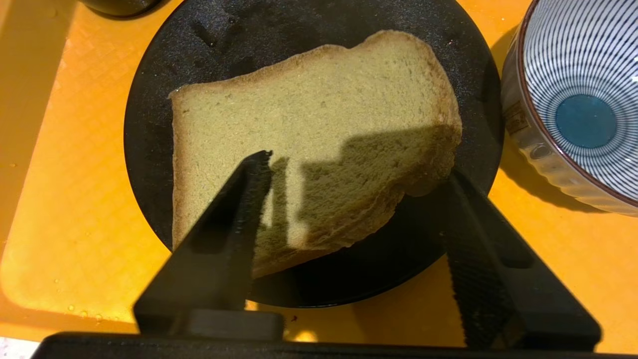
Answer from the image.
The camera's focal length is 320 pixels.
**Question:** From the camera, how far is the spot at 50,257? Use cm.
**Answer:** It's about 17.9 cm away.

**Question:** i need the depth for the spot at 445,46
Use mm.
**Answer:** I'd estimate 169 mm.

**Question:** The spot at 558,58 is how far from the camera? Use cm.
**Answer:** Somewhere near 16.4 cm.

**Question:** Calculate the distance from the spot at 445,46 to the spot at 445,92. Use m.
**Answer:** I get 0.069 m.

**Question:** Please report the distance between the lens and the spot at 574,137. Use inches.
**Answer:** It's 6.5 in away.

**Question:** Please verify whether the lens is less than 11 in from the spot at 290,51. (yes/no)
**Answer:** yes

